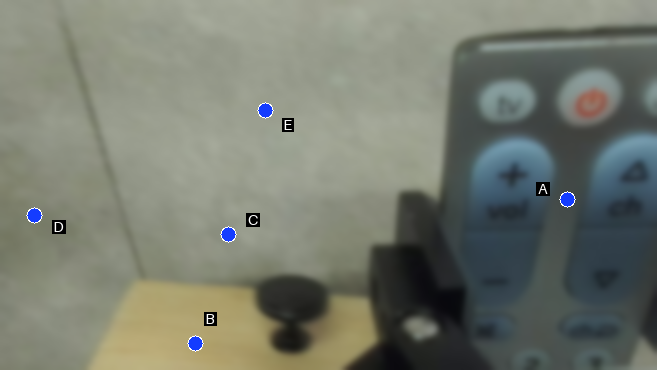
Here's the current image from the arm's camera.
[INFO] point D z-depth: 404 mm.
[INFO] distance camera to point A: 134 mm.
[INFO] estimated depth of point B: 284 mm.
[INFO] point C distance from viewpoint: 405 mm.
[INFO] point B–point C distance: 127 mm.
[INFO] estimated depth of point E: 366 mm.
